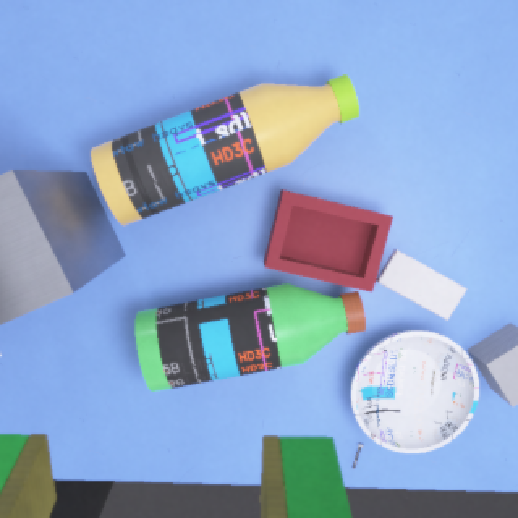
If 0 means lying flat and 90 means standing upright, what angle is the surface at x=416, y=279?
0 deg.
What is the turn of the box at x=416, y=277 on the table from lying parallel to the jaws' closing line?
28 deg.
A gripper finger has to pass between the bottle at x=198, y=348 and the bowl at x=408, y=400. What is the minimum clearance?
0.017 meters.
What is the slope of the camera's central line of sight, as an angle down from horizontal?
82 deg.
